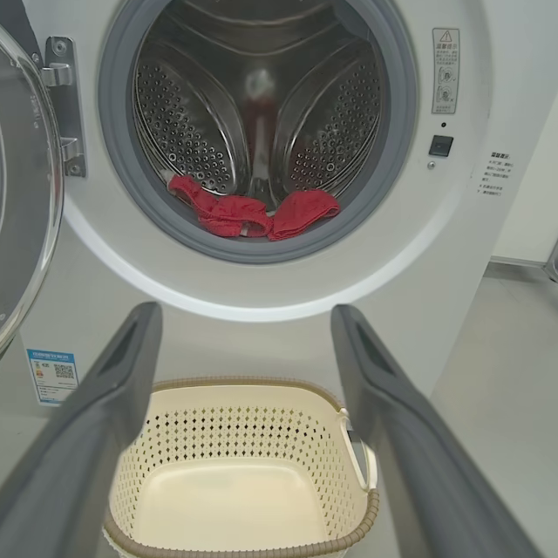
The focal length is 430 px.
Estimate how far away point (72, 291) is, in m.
0.514
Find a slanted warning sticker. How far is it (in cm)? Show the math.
Position in the image: (445, 37)
Edges: (445, 113), (446, 28)
Size in the image = sqrt((446 - 445)**2 + (113 - 28)**2) = 85 px
Physical size ~ 7.8 cm
Distance from the camera = focal length * physical size / size in the image = 430 * 7.8 / 85 = 39.5 cm
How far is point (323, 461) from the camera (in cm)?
56.8
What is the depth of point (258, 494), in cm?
56.5
